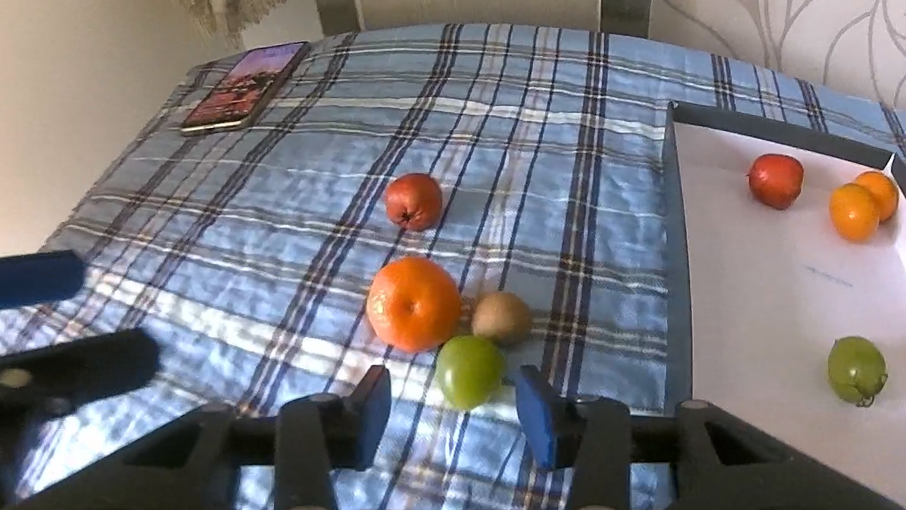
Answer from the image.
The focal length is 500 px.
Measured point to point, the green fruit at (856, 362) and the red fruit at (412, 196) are 226mm apart.
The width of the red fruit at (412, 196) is 30mm.
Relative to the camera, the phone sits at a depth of 403mm.
